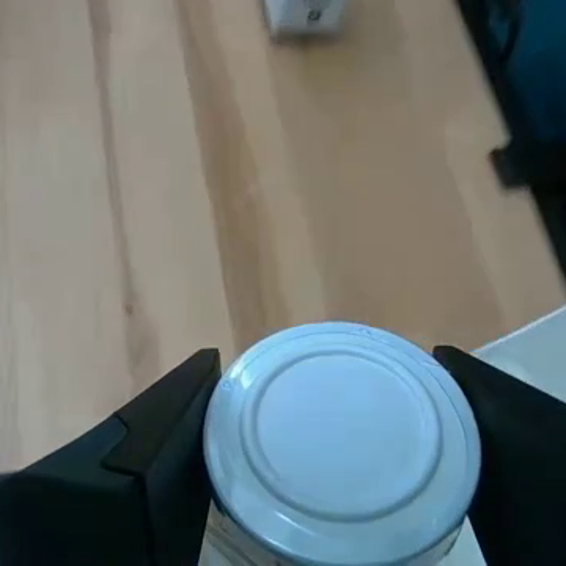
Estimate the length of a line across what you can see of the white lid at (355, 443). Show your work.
Real size ≈ 4.3 cm
Edges: (205, 443), (478, 443)
Size in the image = 478 - 205 = 273 px
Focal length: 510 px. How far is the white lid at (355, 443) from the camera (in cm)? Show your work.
Depth = focal length · real size / size in the image = 510 · 4.3 / 273 = 8.0 cm
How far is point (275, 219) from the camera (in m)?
0.254
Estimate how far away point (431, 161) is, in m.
0.284
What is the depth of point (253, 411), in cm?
8.1
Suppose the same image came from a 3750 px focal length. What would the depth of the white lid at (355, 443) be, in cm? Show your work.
Depth = focal length · real size / size in the image = 3750 · 4.3 / 273 = 59.1 cm
